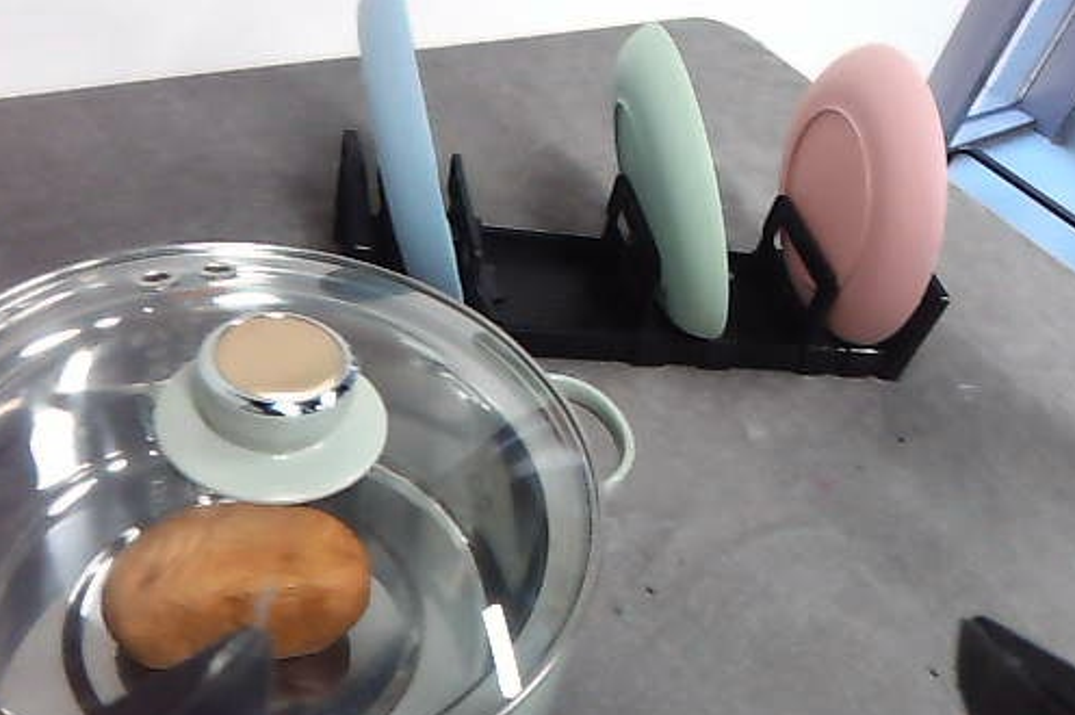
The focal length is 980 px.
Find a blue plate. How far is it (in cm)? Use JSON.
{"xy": [399, 126], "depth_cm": 49.3}
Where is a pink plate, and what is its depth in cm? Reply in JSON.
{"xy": [868, 152], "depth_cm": 61.0}
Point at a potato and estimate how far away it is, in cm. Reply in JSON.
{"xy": [213, 570], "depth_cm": 35.3}
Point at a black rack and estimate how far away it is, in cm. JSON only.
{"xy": [573, 295], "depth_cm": 68.7}
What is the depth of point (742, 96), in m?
1.03
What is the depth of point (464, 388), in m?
0.42
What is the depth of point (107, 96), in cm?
70.8
